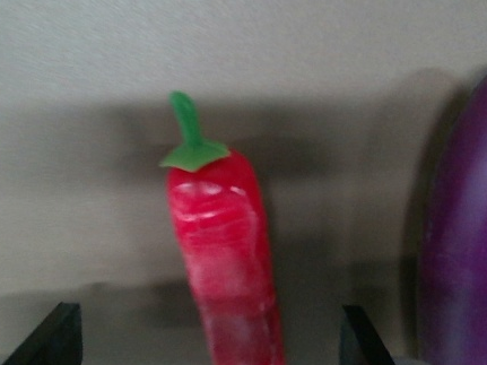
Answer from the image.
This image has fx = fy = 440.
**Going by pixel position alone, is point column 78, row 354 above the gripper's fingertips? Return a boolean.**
False

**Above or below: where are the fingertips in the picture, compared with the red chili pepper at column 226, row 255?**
Below

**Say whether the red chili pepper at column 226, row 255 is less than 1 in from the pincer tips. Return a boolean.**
False

